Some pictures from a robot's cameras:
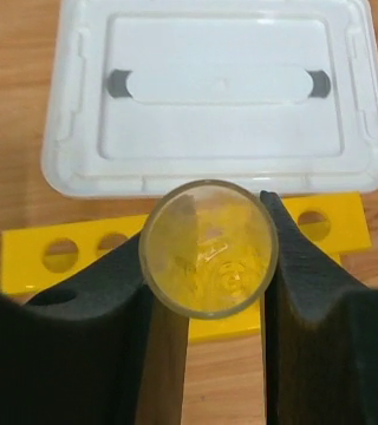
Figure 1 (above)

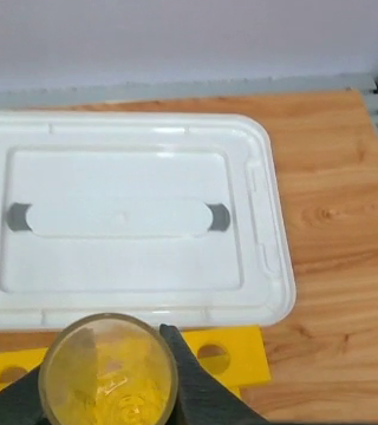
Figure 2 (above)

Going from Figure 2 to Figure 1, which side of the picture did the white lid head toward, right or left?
Right
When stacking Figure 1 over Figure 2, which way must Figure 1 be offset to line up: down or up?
Down
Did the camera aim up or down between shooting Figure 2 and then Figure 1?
Down
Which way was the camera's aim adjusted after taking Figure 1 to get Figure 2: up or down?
Up
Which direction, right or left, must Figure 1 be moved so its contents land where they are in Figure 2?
Left
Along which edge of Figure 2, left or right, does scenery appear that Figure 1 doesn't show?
Right
